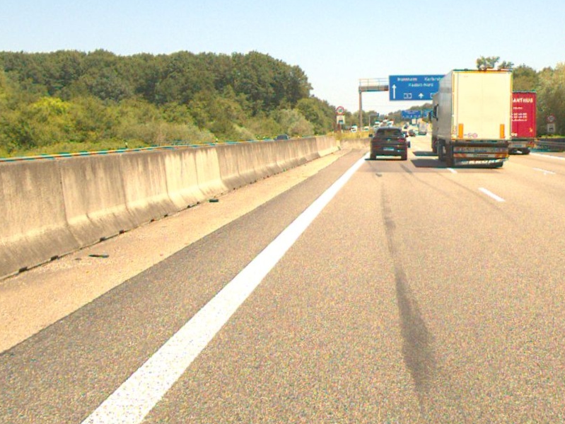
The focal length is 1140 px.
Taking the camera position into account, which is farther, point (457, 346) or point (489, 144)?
point (489, 144)

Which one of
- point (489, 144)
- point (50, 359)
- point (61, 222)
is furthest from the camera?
point (489, 144)

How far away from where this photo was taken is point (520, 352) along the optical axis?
7962 mm

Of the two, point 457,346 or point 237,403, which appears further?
point 457,346

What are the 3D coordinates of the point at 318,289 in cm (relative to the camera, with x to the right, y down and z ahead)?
(35, 71, 1113)

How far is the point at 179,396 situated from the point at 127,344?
5.60ft

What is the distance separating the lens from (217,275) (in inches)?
487

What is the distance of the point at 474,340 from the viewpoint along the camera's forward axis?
8.41m

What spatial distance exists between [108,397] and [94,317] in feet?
9.16

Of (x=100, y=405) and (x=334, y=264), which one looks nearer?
(x=100, y=405)

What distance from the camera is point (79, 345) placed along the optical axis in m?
8.42

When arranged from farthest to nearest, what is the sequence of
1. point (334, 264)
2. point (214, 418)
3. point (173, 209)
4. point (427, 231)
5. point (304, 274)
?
1. point (173, 209)
2. point (427, 231)
3. point (334, 264)
4. point (304, 274)
5. point (214, 418)

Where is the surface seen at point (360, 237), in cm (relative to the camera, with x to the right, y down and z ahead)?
(112, 35, 1644)

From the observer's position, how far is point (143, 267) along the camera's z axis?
13.2 m

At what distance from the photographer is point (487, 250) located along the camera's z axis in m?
14.7

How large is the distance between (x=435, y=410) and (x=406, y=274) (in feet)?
19.4

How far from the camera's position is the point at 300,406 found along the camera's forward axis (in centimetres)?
648

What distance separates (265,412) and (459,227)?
40.1ft

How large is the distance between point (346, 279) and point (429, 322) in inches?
104

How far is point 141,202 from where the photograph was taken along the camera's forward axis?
64.8 feet

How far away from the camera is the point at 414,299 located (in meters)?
10.7

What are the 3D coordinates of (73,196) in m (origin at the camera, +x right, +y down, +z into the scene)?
(-2.76, -0.21, 15.71)

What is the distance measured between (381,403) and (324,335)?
228 centimetres
